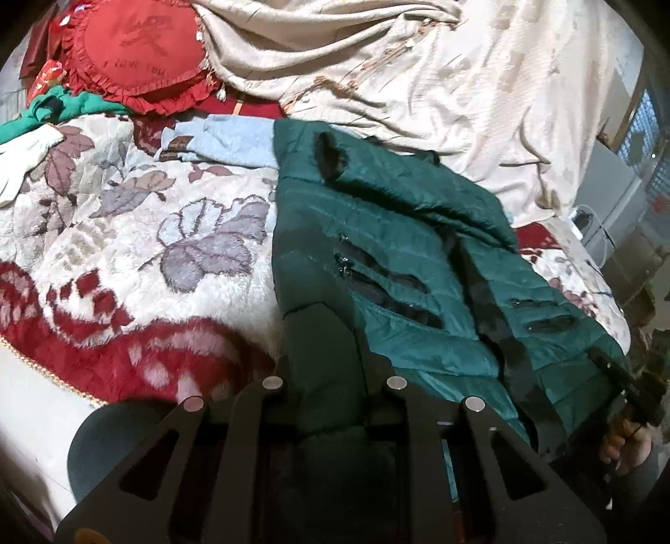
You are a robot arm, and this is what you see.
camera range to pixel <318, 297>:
12.6 centimetres
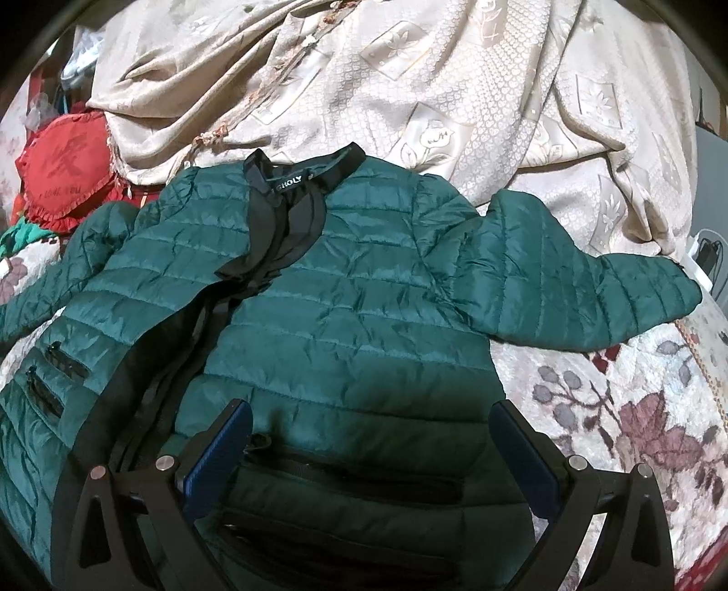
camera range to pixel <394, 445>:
13.6 centimetres
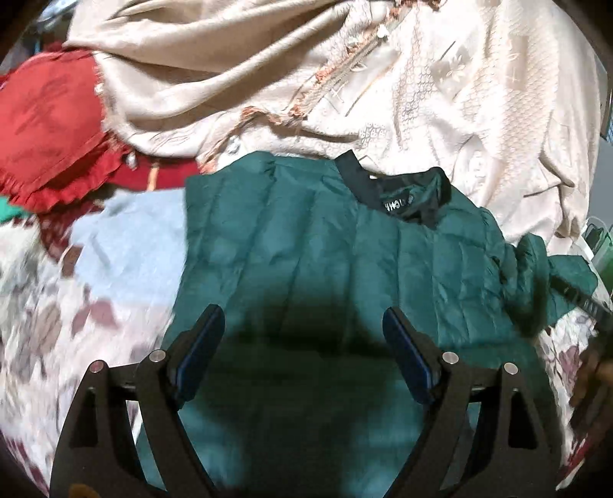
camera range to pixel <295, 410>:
13.5 centimetres
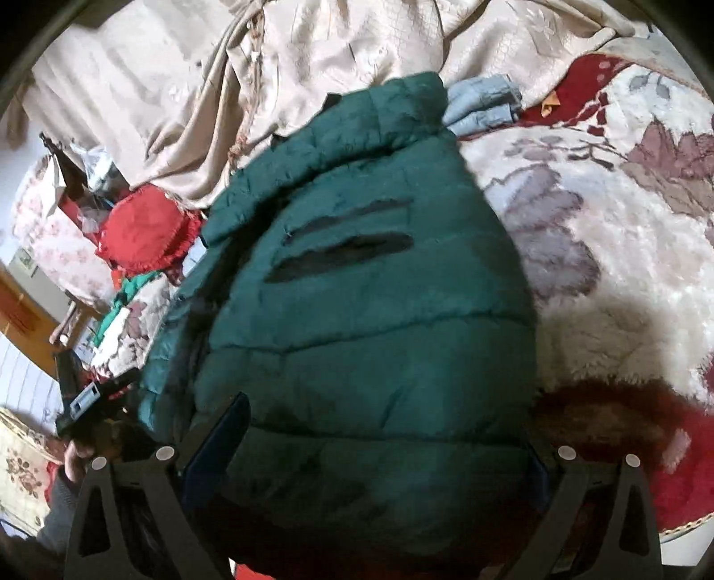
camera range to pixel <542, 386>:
9.3 centimetres
